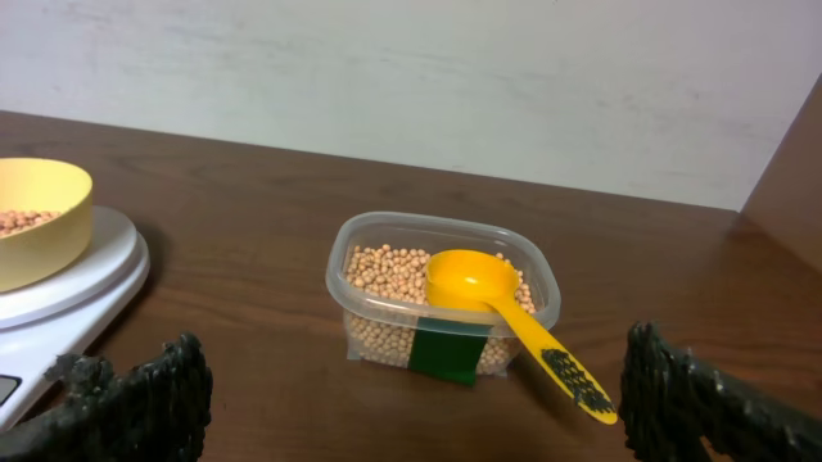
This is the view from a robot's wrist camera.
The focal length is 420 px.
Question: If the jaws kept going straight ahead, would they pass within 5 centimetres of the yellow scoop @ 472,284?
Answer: No

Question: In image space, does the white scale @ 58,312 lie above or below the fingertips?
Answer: Above

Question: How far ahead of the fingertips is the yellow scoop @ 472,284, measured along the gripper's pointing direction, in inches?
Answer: 6.8 inches

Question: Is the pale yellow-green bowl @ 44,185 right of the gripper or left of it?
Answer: Left

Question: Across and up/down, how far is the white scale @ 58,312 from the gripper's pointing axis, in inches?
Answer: 8.9 inches to the left, 3.5 inches down

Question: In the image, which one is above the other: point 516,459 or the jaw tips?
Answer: The jaw tips

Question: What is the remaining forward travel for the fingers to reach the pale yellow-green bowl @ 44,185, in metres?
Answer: 0.225 metres

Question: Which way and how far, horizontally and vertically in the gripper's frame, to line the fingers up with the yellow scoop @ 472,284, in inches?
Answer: 1.7 inches to the right, 3.2 inches down

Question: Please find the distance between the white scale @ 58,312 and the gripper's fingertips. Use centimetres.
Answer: 28.3 centimetres

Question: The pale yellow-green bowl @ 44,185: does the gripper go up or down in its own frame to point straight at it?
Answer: Down

